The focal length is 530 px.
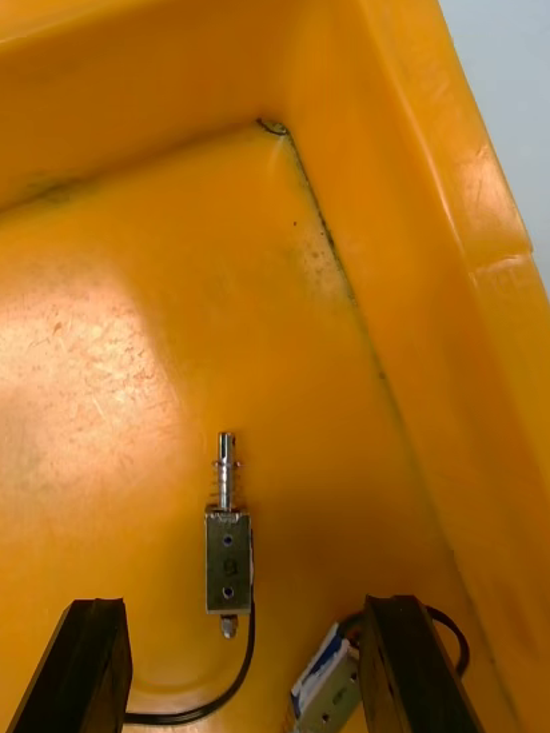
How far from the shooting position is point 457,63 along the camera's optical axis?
4.51 inches

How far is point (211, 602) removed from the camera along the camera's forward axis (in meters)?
0.157

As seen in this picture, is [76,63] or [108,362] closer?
[76,63]

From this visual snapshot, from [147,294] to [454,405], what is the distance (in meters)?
0.100

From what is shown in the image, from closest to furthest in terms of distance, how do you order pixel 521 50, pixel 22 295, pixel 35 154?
1. pixel 35 154
2. pixel 22 295
3. pixel 521 50

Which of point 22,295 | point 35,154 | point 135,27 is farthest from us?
point 22,295

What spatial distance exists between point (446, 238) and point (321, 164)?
62 mm

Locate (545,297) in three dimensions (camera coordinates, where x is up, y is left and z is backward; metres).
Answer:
(0.015, -0.059, -0.117)

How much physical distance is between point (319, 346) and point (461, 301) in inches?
2.51

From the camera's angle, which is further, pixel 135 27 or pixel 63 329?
pixel 63 329

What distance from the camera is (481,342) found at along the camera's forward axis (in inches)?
4.70

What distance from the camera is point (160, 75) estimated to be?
135 mm

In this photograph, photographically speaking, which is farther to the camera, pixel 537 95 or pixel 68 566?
pixel 537 95

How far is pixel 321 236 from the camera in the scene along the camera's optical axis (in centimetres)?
17.8

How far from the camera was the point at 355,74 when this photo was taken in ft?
0.409

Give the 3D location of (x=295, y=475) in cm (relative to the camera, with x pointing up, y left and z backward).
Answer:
(-3.7, -0.7, -17.6)

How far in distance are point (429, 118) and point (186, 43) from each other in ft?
0.205

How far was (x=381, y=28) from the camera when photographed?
0.113 m

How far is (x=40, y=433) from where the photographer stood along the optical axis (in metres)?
0.165

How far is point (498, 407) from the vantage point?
12.3cm

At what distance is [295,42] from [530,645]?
0.182 meters

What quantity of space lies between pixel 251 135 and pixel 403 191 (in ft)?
0.237

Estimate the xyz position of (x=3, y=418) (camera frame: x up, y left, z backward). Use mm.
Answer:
(-17, 87, -163)
